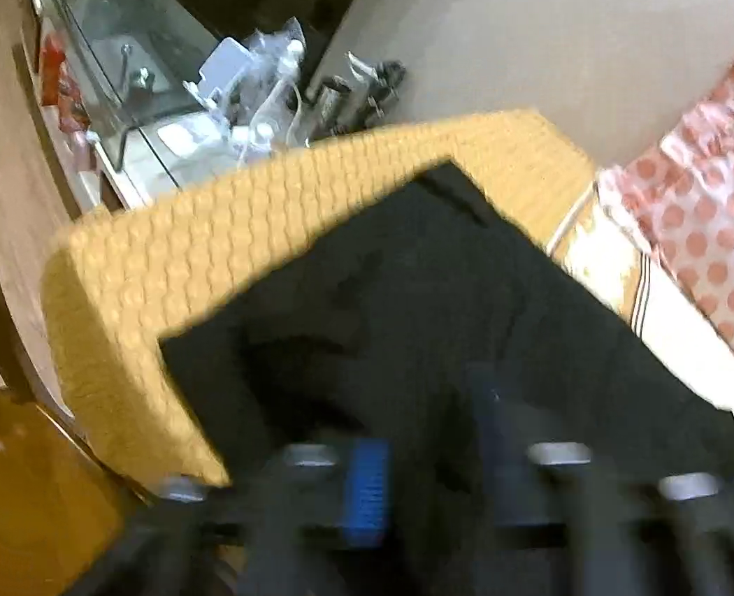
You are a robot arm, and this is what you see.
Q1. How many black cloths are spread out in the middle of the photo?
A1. There is one black cloth.

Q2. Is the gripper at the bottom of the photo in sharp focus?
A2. No, the gripper at the bottom is blurry.

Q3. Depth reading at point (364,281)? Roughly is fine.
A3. 178 millimetres

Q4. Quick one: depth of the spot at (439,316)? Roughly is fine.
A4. 183 millimetres

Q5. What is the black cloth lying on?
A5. A yellow textured covering

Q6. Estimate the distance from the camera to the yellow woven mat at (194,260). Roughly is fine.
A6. 173 millimetres

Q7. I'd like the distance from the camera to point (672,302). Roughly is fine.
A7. 372 millimetres

